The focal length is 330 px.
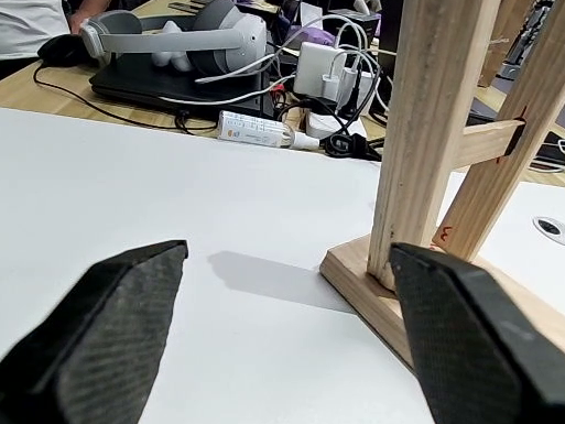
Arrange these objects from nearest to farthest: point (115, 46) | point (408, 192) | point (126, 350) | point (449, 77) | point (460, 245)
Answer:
point (126, 350), point (449, 77), point (408, 192), point (460, 245), point (115, 46)

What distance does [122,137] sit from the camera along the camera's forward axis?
1.417ft

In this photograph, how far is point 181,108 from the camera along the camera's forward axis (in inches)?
20.93

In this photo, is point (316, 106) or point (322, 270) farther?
point (316, 106)

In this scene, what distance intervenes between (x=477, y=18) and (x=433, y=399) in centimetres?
14.4

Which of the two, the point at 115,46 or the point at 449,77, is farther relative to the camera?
the point at 115,46

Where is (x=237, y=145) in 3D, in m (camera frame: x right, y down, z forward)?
(-0.062, -0.090, 0.468)

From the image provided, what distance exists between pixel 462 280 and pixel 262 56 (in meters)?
0.615

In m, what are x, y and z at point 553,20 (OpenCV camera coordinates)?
(0.163, -0.114, 0.206)

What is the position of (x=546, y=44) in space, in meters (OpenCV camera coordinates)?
(0.164, -0.103, 0.212)

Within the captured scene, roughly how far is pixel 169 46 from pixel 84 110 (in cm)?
16.5

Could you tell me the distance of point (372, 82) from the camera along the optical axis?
1.848ft

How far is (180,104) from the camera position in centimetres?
52.6

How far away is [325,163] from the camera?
0.477 metres

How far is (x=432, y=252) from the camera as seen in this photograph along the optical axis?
8.6cm

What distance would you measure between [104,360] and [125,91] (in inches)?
21.40

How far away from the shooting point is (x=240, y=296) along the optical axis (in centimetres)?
25.9

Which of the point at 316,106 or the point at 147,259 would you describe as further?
the point at 316,106

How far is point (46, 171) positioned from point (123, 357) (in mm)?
358

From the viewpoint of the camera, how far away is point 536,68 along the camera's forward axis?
0.220 metres

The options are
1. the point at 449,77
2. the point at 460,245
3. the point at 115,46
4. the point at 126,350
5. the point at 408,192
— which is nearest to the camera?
the point at 126,350

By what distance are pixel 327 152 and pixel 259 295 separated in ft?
0.967

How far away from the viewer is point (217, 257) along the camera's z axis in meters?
0.291
